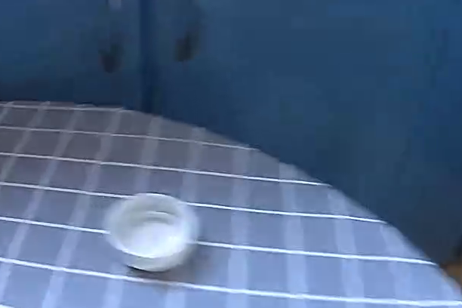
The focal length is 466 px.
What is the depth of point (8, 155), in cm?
26.1
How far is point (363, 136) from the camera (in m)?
0.548
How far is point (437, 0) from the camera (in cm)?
44.4
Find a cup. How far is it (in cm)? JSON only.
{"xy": [152, 232], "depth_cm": 21.8}
